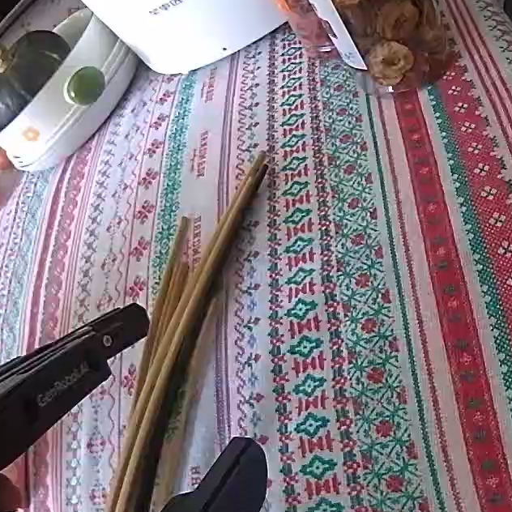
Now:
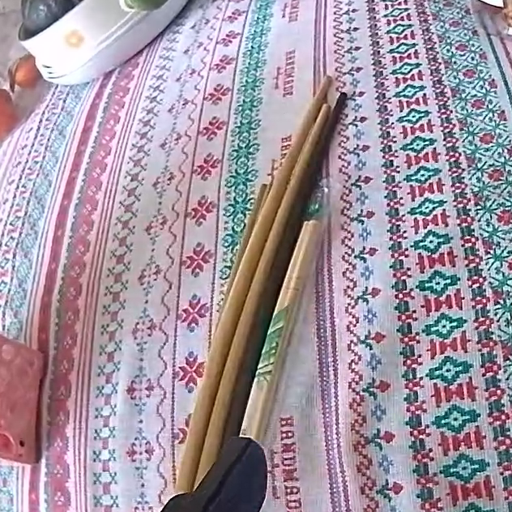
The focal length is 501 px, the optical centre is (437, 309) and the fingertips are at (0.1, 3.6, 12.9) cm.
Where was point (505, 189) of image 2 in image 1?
[364, 252]
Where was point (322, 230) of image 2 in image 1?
[221, 303]
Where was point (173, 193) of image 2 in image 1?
[116, 273]
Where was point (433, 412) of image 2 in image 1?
[300, 462]
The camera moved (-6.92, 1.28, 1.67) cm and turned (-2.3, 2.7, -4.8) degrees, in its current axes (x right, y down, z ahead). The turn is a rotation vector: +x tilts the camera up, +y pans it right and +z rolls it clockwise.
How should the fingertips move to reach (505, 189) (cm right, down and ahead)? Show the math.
Match in image 1: (364, 252)
Lens distortion: small
With the camera's turn undone = (364, 252) rotated by (2.3, -2.7, 4.8) degrees = (345, 224)
Shift in x = 345 - 505 = -160 px
Pixels from centre = 345 - 437 = -92 px
Depth = (focal length · move right - pixels from centre · move ahead) / shift = (501 · (-6.92) - (-92) · 1.67) / (-160) = (-3466.92 - (-153.64)) / (-160) = -3313.28 / (-160) = 20.7 cm
Right of the camera = (x - centre x) · depth / focal length = (505 - 437) · 20.7 / 501 = 2.8 cm
Down from the camera = (y - centre y) · depth / focal length = (189 - 309) · 20.7 / 501 = -5.0 cm
Offset = (right, down, depth) - fingertips = (2.8, -5.0, 20.7) - (0.1, 3.6, 12.9) = (2.7, -8.6, 7.8) cm
Between the fingers? no
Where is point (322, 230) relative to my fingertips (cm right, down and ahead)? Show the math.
Match in image 1: (221, 303)
Lens distortion: too large to triangulate
Estimated depth ≈ 21.5 cm
Right of the camera ≈ -5.1 cm
Down from the camera ≈ -3.5 cm
Offset = (right, down, depth) - fingertips = (-5.1, -3.5, 21.5) - (0.1, 3.6, 12.9) = (-5.2, -7.1, 8.6) cm
Between the fingers? no
